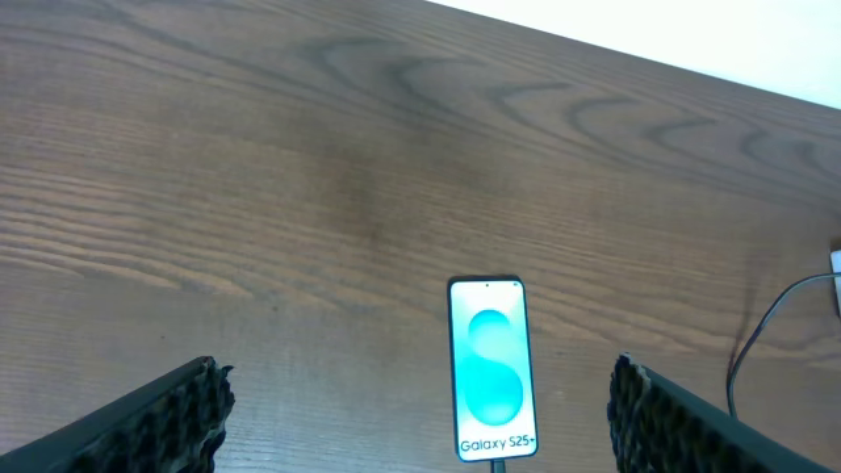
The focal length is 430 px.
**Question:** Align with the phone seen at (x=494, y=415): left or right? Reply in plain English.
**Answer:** To reach the phone seen at (x=494, y=415), the hand has to go right.

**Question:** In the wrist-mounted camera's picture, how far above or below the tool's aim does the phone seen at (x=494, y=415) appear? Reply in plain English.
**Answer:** The TCP, moving up or down in the tool frame to center on the phone seen at (x=494, y=415), needs to go 23.8 cm down.

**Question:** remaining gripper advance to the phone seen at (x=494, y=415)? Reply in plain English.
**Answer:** Along the gripper's pointing direction, the phone seen at (x=494, y=415) lies ahead of the fingertips by 19.9 cm.

